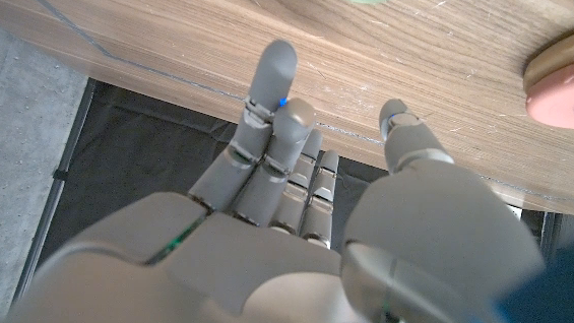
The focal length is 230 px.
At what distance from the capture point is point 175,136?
2.322 feet

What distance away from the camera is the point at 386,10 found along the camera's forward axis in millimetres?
174

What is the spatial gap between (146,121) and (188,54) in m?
0.454

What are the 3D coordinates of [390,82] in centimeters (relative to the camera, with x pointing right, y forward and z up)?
(12.1, 26.1, 8.4)

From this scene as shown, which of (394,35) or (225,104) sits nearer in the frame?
(394,35)

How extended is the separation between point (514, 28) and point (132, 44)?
460 mm

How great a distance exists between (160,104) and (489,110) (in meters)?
0.773

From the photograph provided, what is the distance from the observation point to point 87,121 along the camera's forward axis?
27.98 inches

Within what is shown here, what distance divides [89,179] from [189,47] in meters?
0.605

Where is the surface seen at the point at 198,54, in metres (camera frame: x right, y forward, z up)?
(-0.125, 0.341, 0.140)

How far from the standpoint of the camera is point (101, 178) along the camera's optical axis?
696 mm

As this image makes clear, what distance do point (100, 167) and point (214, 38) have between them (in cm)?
63.5

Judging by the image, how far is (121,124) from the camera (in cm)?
71.0

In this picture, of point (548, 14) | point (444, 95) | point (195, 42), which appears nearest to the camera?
point (548, 14)

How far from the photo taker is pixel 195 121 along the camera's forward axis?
0.711 meters

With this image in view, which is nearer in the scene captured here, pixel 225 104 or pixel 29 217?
pixel 225 104

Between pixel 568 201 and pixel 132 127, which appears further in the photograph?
pixel 132 127

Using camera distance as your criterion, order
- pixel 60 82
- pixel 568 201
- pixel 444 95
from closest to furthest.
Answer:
pixel 444 95 → pixel 568 201 → pixel 60 82

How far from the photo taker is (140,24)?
12.24 inches

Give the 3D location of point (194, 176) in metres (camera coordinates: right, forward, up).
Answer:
(-0.274, 0.698, -0.043)

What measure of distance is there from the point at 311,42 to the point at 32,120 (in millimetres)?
737

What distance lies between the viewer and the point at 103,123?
71.0cm

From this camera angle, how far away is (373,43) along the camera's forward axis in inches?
8.27
